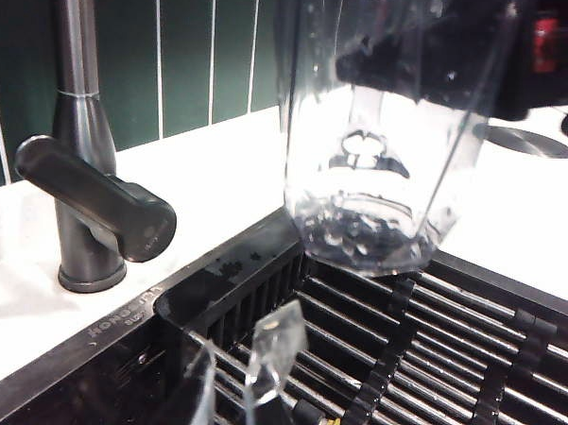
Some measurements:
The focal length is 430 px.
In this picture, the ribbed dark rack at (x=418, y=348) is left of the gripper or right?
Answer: Easy: right.
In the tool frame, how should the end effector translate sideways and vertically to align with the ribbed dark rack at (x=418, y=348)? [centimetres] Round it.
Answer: Move 14 centimetres to the right and 23 centimetres down.
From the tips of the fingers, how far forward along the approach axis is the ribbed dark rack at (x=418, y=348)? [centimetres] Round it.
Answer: Something like 21 centimetres.
